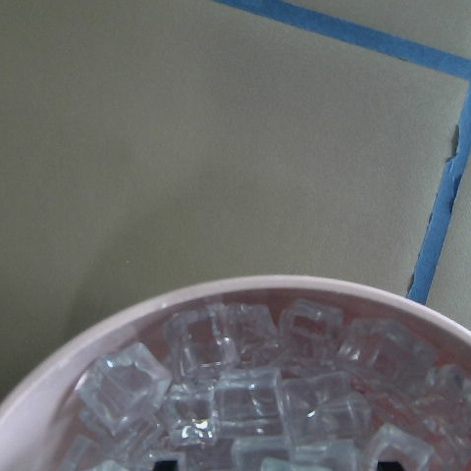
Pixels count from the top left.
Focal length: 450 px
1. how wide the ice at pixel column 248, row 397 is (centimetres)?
Maybe 2.4cm.
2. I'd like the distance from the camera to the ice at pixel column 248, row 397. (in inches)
6.6in or so.
